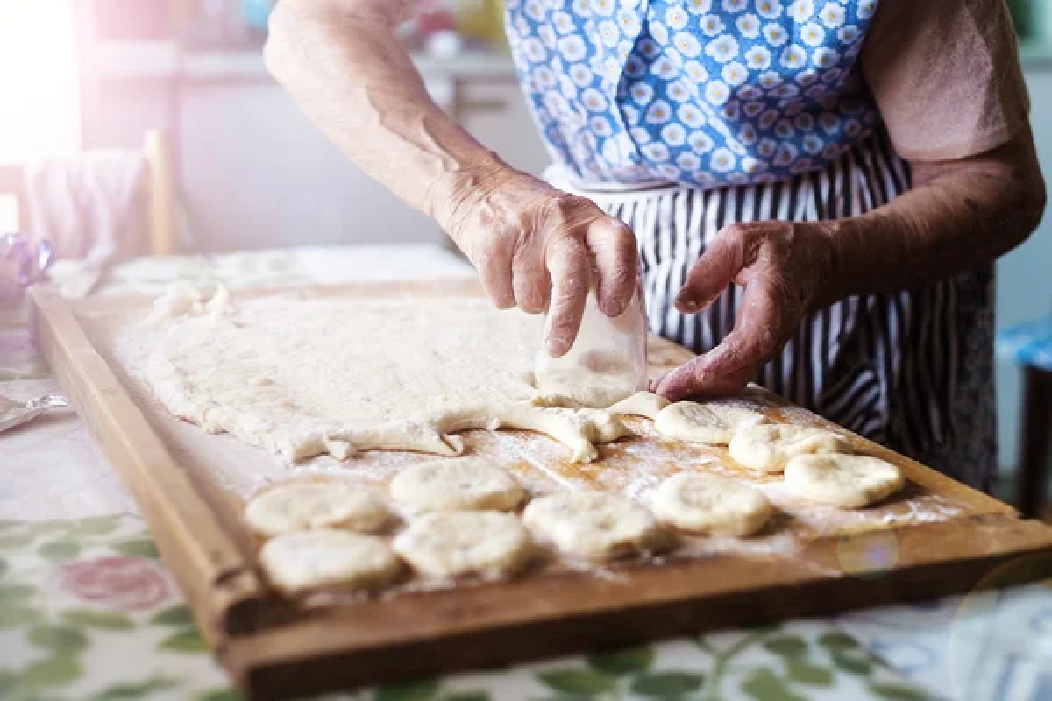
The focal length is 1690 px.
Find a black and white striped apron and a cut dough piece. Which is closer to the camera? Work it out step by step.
Black and white striped apron: at (847, 340), depth ≈ 123.0 cm
Cut dough piece: at (318, 509), depth ≈ 91.5 cm
Comparison: 91.5 < 123.0
Closer to the camera: cut dough piece
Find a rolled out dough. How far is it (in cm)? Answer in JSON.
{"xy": [362, 377], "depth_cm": 111.4}
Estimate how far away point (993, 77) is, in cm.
113.9
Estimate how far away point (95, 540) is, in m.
0.929
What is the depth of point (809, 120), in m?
1.190
